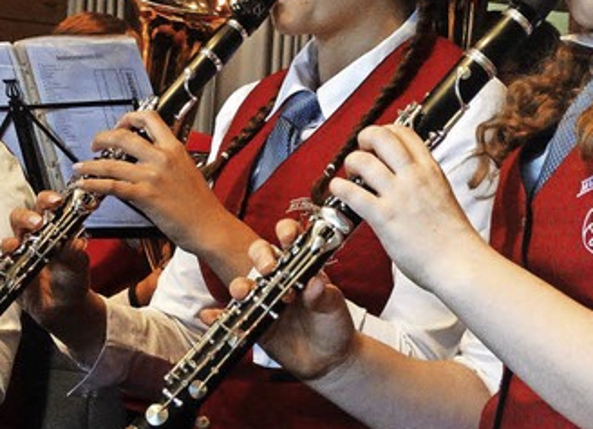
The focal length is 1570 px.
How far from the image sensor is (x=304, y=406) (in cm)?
210

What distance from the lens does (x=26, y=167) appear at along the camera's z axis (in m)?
2.72

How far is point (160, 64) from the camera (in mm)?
3370

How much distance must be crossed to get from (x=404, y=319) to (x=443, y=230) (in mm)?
635

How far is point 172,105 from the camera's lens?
2.17m

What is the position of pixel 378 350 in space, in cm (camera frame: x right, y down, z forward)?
(9, 15, 172)

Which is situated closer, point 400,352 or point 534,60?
point 400,352

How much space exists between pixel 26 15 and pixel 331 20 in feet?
14.2

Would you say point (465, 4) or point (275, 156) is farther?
point (465, 4)

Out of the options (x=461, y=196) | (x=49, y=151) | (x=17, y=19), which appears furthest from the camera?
(x=17, y=19)

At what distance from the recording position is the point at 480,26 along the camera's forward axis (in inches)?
129

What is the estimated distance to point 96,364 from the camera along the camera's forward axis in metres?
2.21

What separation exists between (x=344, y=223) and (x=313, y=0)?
808 mm

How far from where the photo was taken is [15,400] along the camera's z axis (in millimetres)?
2620

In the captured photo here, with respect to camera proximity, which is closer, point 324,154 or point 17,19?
point 324,154

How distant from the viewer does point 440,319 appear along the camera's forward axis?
2.02 meters

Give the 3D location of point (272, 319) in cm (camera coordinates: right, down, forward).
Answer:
(-3, 11, 162)

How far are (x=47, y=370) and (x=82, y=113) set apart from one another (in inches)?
17.3

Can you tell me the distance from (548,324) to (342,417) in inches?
29.8

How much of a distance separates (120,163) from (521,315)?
0.76 meters

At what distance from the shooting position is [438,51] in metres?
2.30

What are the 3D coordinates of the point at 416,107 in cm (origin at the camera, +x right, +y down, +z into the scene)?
(12, -11, 162)

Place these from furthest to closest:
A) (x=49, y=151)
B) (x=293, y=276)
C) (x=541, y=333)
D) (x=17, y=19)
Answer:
(x=17, y=19) > (x=49, y=151) > (x=293, y=276) > (x=541, y=333)
